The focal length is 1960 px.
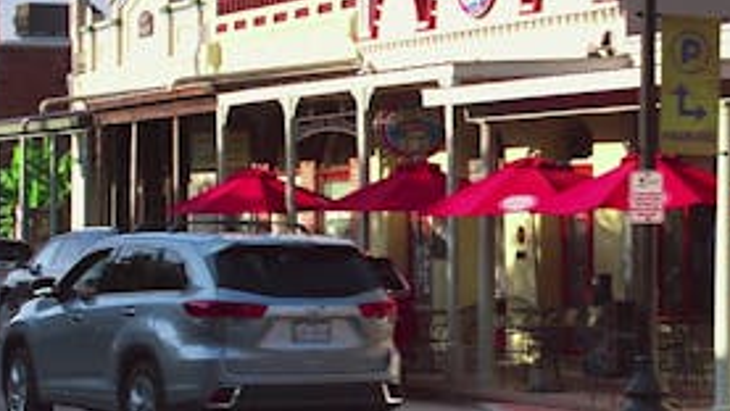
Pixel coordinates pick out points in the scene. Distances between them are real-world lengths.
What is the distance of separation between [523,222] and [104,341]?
12.1 m

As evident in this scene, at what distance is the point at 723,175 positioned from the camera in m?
18.5

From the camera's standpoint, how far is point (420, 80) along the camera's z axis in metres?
23.2

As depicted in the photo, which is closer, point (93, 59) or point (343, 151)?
point (343, 151)

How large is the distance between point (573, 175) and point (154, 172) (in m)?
20.5

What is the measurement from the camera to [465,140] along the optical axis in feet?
88.8

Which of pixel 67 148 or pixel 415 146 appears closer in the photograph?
pixel 415 146

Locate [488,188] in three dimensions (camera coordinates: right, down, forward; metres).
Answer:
(1.34, -0.19, 21.29)

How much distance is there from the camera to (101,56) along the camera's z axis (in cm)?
4383

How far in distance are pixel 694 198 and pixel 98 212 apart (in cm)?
2379

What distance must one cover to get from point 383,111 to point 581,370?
4.78m

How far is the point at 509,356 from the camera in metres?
25.1

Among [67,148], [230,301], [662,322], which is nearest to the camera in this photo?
[230,301]

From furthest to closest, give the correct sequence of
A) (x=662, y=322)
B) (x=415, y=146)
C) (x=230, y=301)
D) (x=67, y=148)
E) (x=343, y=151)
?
(x=67, y=148) → (x=343, y=151) → (x=415, y=146) → (x=662, y=322) → (x=230, y=301)

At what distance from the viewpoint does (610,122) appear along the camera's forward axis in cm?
2443

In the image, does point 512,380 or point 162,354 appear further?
point 512,380

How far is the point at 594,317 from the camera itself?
2230 cm

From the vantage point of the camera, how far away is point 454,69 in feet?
74.9

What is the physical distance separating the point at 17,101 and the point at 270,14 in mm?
18063

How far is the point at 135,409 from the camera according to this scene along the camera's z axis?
49.0ft

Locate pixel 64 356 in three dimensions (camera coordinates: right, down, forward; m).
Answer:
(-2.43, 1.23, 16.13)

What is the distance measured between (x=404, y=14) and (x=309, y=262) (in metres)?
15.7

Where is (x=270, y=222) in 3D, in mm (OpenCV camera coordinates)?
(-1592, 290, 33309)
